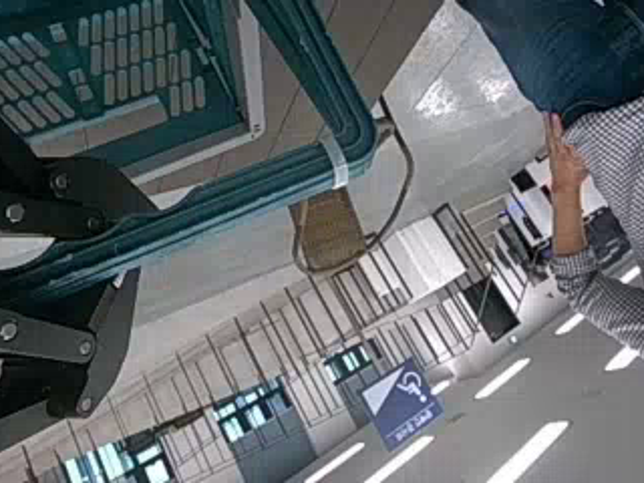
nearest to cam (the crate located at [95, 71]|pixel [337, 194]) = the crate located at [95, 71]
